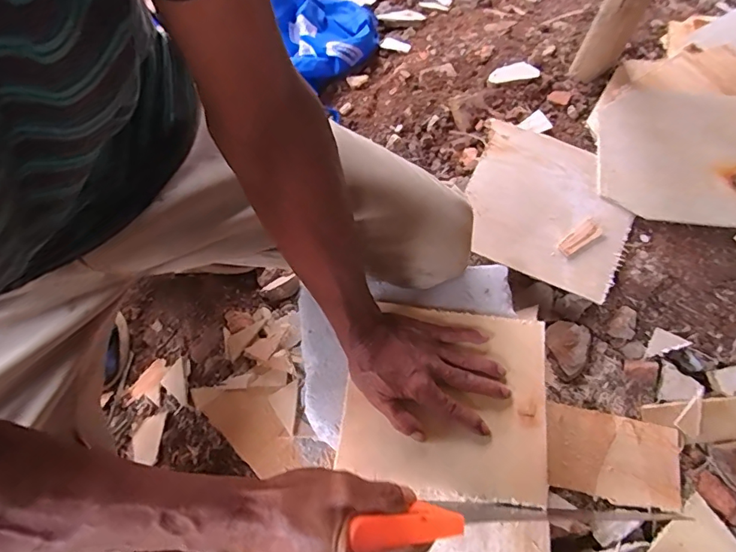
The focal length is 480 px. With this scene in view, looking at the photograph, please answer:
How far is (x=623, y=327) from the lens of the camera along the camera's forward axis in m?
0.607

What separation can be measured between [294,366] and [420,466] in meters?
0.219

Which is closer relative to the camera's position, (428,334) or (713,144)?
(428,334)

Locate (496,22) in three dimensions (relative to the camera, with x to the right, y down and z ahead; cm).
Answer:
(27.0, -53.3, 99.2)

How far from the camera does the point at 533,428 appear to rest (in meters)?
0.492

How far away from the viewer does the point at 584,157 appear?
2.236ft

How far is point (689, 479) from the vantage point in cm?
56.3

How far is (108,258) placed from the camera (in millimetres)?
451

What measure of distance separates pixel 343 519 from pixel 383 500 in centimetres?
3.1

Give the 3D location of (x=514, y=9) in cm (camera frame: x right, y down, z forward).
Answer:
(32.0, -57.9, 102.2)

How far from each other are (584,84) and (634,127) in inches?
5.04

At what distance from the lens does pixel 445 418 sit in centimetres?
48.1

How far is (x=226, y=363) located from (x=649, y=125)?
0.701 m

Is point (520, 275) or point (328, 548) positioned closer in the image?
point (328, 548)

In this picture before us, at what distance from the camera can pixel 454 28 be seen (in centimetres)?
98.8

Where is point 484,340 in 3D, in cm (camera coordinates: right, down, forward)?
(13.0, 7.1, 52.2)

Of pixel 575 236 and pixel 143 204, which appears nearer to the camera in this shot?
pixel 143 204

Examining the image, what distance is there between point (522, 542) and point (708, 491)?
28.5 centimetres

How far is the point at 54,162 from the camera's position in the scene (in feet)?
0.891

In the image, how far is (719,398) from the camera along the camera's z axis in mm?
576

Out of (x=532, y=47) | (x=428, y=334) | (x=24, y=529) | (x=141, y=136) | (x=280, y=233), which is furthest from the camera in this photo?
(x=532, y=47)

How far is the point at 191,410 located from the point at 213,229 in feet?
0.929

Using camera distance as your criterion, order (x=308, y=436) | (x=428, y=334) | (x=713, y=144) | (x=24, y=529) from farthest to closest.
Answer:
(x=713, y=144) > (x=308, y=436) > (x=428, y=334) > (x=24, y=529)
